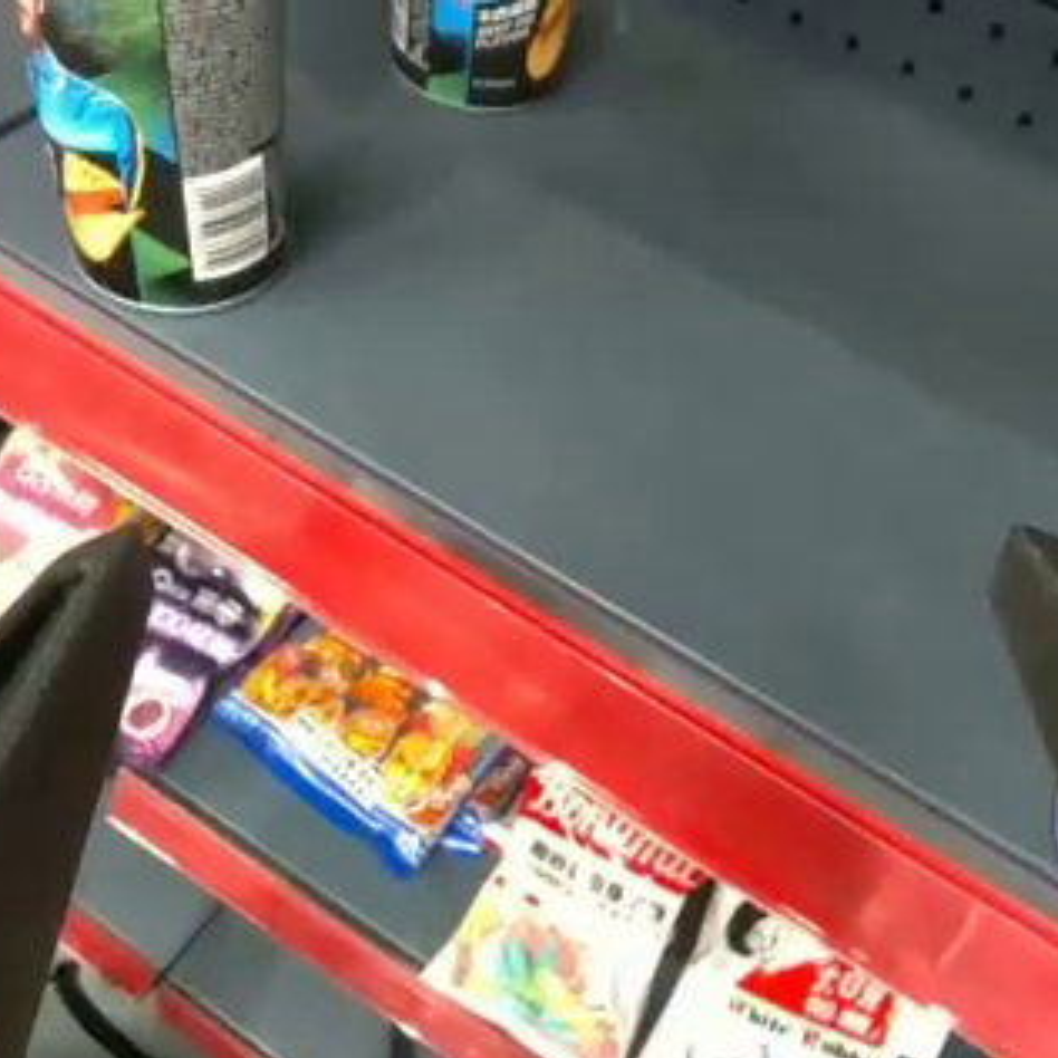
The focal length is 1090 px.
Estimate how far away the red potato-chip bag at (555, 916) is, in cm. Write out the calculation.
Real size ≈ 10.8 cm
Edge pixels: (490, 880), (654, 971)
Size in the image = √((654 − 490)² + (971 − 880)²) = 188 px
Distance = focal length × real size ÷ size in the image = 1090 × 10.8 ÷ 188 = 62.6 cm
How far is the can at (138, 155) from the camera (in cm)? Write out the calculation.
Real size ≈ 6.0 cm
Edge pixels: (48, 155), (276, 155)
Size in the image = 276 − 48 = 228 px
Distance = focal length × real size ÷ size in the image = 1090 × 6.0 ÷ 228 = 28.7 cm
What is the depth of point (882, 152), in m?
0.416
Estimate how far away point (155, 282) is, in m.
0.315
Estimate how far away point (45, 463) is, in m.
0.758
